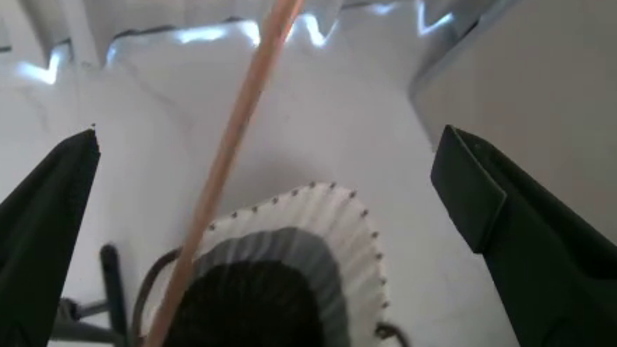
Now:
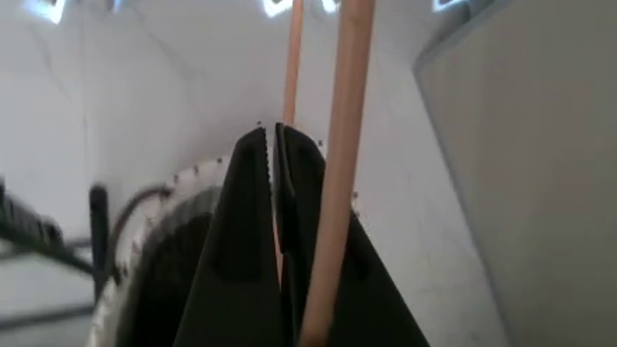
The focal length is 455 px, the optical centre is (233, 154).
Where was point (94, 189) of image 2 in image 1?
[104, 251]
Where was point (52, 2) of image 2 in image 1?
[45, 65]
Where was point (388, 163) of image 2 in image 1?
[395, 189]
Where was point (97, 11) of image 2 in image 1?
[91, 70]
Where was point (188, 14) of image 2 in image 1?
[180, 63]
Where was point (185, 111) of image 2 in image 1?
[188, 160]
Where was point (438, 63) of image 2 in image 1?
[432, 86]
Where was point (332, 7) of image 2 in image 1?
[321, 41]
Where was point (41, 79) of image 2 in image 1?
[41, 143]
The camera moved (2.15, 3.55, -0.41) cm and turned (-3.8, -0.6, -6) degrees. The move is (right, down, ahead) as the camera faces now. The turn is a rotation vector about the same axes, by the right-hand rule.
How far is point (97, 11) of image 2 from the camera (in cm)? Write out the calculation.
In image 1: (91, 70)
Lens distortion: small
Without the rotation = (91, 70) rotated by (3.8, 0.6, 6) degrees = (105, 24)
Shift in y = 24 − 11 = 13 px
Pixels from centre = 24 − 154 = -130 px
Depth = (focal length × move down − pixels from centre × move ahead) ÷ shift = (455 × 3.55 − (-130) × (-0.41)) ÷ 13 = (1615.25 − 53.3) ÷ 13 = 1561.95 ÷ 13 = 120.2 cm
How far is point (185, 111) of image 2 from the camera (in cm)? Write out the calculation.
In image 1: (188, 160)
Lens distortion: small
Without the rotation = (188, 160) rotated by (3.8, 0.6, 6) degrees = (194, 125)
Shift in y = 125 − 111 = 14 px
Pixels from centre = 125 − 154 = -29 px
Depth = (focal length × move down − pixels from centre × move ahead) ÷ shift = (455 × 3.55 − (-29) × (-0.41)) ÷ 14 = (1615.25 − 11.89) ÷ 14 = 1603.36 ÷ 14 = 114.5 cm
